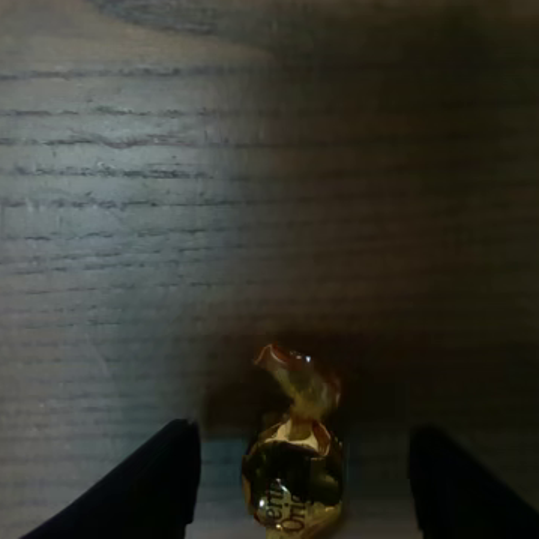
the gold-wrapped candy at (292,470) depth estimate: 0.089 meters
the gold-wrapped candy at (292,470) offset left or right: left by 0.004 meters
